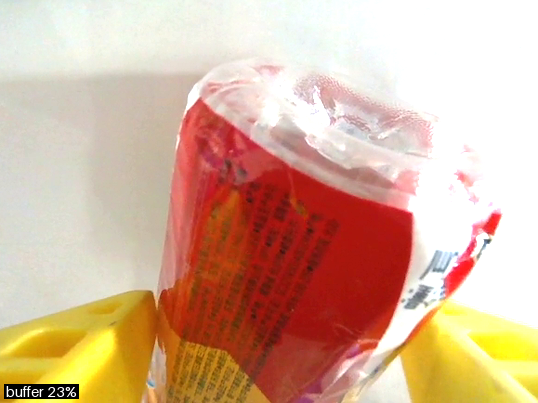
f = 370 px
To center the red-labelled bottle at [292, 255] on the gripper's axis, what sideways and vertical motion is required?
The move is 0.002 meters to the right and 0.036 meters up.
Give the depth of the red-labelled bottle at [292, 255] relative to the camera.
The camera is 0.057 meters from the red-labelled bottle at [292, 255].
